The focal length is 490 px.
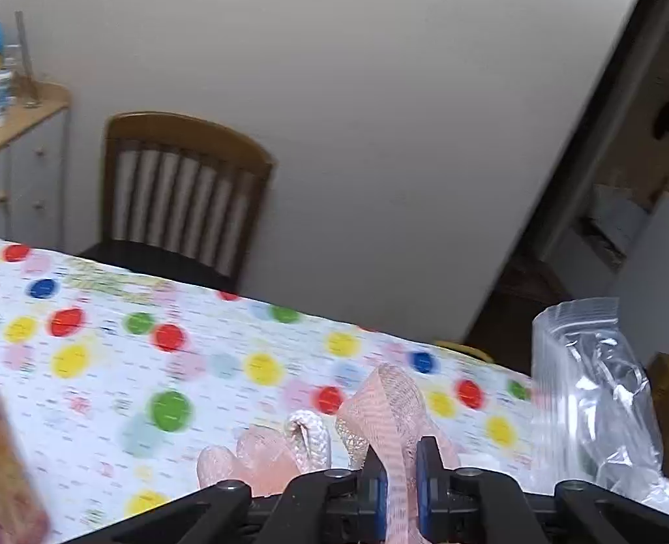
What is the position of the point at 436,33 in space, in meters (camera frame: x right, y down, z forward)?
(0.228, -0.591, 1.077)

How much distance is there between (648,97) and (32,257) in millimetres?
3285

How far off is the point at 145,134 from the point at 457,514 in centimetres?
121.5

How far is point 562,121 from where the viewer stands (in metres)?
1.197

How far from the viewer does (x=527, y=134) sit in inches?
47.93

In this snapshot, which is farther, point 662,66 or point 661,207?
point 662,66

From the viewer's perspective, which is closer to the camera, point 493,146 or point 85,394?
point 85,394

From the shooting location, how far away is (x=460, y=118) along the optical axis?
3.908 feet

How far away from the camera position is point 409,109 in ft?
3.856

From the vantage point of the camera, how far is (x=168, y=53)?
1.064 meters

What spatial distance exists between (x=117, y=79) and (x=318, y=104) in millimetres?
520

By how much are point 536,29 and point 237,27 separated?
0.736m

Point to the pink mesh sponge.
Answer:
[386, 413]

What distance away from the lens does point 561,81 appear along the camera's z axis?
1137mm

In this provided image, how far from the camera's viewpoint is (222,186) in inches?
47.39

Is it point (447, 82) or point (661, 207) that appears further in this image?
point (661, 207)

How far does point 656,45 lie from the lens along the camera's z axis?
2343 millimetres

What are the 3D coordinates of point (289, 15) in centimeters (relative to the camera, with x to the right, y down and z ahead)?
(-12.2, -60.9, 104.2)
